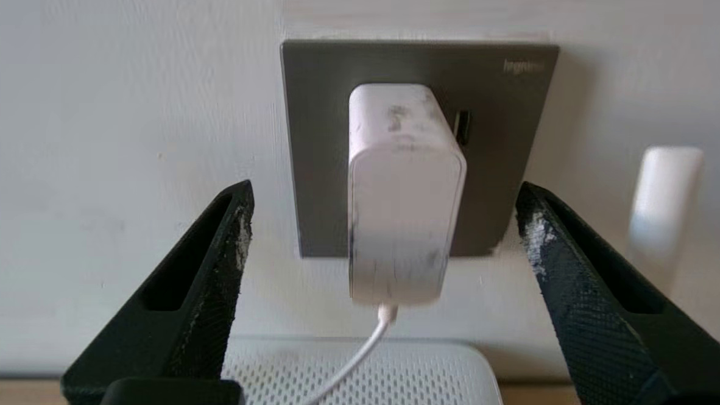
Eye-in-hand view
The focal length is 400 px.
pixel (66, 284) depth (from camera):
196 millimeters
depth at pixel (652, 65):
139 millimeters
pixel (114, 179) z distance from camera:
164 millimeters
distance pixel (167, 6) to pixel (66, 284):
152 millimeters
